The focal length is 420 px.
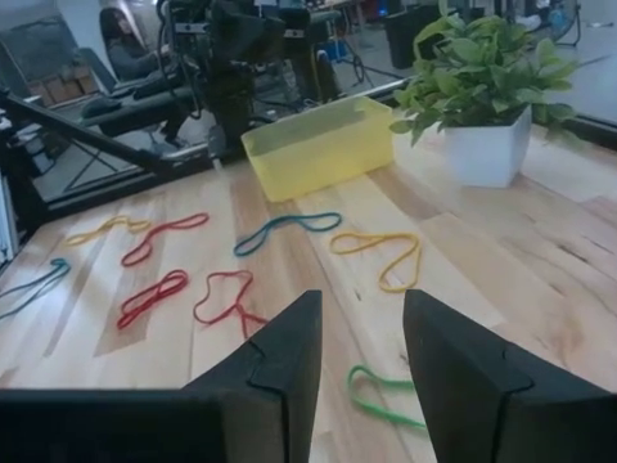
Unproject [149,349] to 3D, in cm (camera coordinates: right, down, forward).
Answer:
(-13.1, 9.7, 34.8)

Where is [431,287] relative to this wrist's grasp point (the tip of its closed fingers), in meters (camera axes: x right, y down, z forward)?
(0.080, 0.024, 0.210)

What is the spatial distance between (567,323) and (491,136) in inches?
7.49

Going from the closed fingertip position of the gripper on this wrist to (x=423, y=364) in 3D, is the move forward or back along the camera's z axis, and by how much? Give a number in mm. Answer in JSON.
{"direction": "back", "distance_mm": 19}

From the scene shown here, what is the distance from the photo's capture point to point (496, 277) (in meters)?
0.31

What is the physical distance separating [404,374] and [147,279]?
301 mm

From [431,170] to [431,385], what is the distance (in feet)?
1.42

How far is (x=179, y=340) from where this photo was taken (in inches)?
13.75

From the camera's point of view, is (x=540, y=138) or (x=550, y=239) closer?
(x=550, y=239)

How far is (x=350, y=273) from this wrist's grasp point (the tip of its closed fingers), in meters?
0.26

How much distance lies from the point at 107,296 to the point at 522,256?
1.311 feet

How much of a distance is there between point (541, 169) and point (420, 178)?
125mm

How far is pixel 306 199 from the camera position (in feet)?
1.67

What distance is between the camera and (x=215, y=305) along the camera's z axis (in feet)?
1.24

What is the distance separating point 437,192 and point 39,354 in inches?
16.33

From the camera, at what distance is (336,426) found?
241 millimetres

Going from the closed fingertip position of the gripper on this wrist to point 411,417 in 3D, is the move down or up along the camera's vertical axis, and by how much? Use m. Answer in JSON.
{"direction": "down", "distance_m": 0.086}

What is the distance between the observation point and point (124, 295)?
43.5 cm

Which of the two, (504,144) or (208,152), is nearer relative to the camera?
(504,144)

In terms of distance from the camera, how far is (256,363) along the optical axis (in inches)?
2.63

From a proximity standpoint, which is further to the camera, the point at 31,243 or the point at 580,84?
the point at 580,84

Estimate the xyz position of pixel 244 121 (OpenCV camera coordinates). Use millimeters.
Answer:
(-104, -181, 695)

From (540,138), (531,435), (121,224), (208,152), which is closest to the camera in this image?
(531,435)

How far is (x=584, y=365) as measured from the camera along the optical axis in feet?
0.75

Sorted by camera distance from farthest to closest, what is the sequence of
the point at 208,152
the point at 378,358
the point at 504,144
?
the point at 208,152 > the point at 504,144 > the point at 378,358

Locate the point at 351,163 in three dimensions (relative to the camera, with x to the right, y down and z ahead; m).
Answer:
(0.054, -0.084, 0.519)

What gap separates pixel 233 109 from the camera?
0.68 metres
